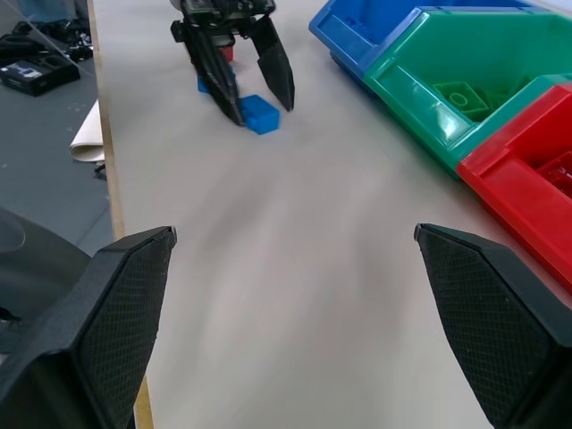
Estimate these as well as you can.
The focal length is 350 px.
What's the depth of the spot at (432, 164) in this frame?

Depth: 259 millimeters.

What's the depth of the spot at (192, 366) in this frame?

Depth: 145 millimeters.

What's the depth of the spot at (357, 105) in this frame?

Depth: 311 millimeters.

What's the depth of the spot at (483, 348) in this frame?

Depth: 72 millimeters.

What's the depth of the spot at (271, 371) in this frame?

Depth: 147 millimeters.

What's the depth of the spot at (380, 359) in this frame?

Depth: 153 millimeters.

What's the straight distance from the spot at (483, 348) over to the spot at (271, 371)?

Best guess: 96 millimeters.

